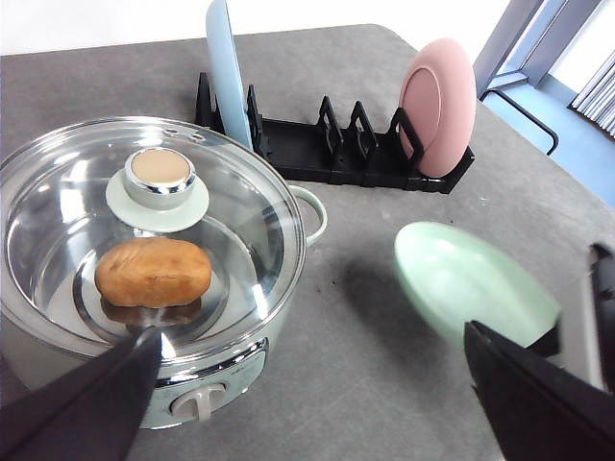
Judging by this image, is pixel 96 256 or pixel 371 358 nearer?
pixel 96 256

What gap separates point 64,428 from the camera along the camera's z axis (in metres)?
0.081

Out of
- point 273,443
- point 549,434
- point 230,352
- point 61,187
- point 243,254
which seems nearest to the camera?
point 549,434

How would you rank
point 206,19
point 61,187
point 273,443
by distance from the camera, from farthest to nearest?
point 206,19, point 273,443, point 61,187

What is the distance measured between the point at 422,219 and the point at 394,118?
184 mm

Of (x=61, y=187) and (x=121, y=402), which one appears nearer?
(x=121, y=402)

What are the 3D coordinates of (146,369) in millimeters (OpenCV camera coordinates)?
(-43, 35, 110)

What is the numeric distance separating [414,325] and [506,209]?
13.23 inches

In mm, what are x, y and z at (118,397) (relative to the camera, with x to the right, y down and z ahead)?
(-45, 37, 98)

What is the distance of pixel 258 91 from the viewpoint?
771 mm

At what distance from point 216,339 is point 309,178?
0.382 m

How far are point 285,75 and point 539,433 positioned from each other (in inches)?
32.51

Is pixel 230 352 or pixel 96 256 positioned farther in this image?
pixel 96 256

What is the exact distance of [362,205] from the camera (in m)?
0.650

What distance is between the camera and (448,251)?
1.728ft

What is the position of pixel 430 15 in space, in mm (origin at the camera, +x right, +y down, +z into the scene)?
(325, -628, 1287)

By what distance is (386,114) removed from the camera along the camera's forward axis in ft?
2.789

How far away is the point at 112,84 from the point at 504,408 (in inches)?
27.92

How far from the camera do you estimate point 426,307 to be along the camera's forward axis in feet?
1.426

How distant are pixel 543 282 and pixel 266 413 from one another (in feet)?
1.523

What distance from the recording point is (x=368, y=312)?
52.5 cm

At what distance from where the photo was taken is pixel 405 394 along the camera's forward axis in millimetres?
470

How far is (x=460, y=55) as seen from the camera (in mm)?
588
